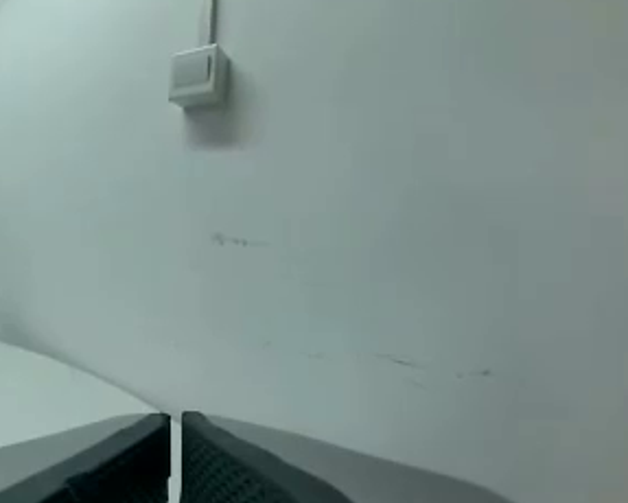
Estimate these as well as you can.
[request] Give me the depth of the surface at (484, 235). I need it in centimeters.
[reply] 43
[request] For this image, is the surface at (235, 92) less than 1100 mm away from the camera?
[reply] yes
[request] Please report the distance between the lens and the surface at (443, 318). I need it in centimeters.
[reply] 44
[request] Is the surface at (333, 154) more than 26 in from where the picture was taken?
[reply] no
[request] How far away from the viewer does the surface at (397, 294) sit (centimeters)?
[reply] 45
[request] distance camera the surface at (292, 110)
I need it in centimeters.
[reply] 48
